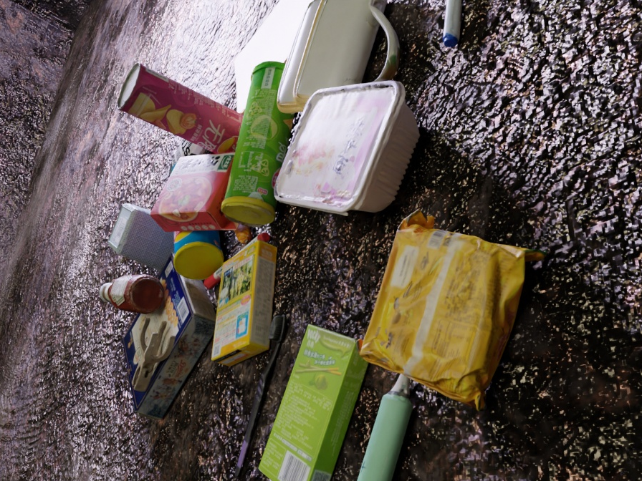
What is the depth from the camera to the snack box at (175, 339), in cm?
97.7
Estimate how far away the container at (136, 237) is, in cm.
107.9
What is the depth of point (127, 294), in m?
1.003
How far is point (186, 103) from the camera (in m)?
0.890
